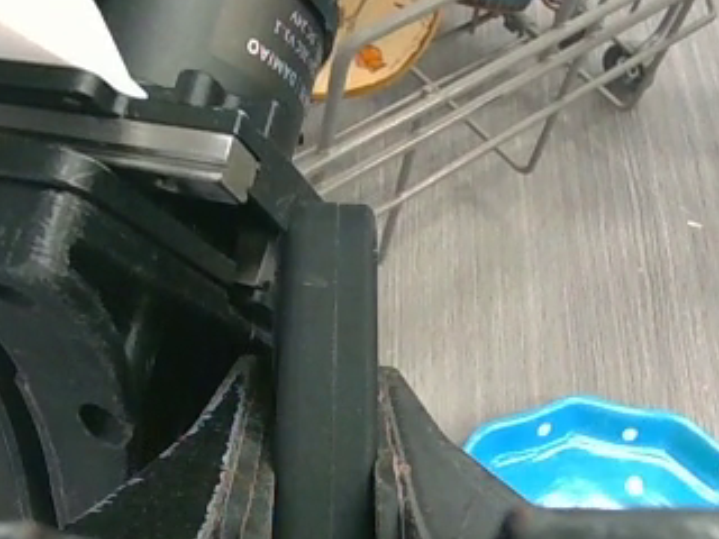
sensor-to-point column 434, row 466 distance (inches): 4
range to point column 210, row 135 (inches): 4
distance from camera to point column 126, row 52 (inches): 5
